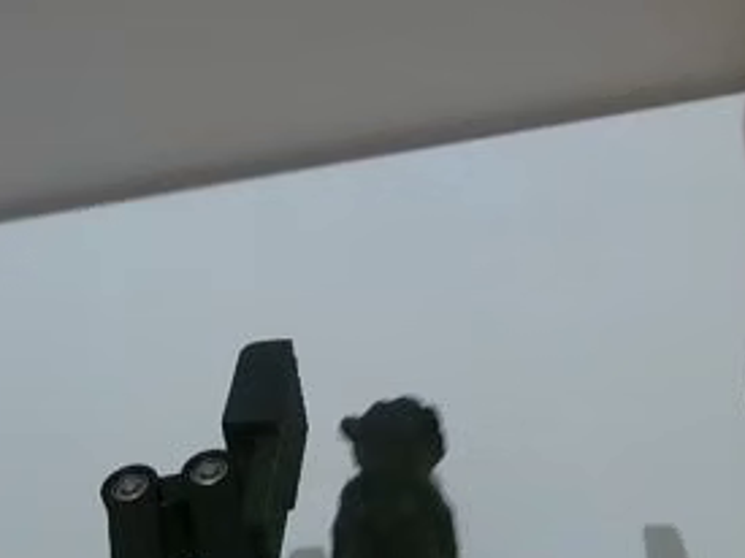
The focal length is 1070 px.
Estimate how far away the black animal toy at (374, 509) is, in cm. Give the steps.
Physical size: about 2.2 cm
Endpoints: (334, 515), (447, 501)
Size in pixels = sqrt((447 - 334)^2 + (515 - 501)^2) = 114 px
Distance from the camera = focal length * physical size / size in pixels = 1070 * 2.2 / 114 = 20.6 cm
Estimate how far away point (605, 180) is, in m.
0.314
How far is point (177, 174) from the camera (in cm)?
32.0
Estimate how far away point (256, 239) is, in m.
0.305
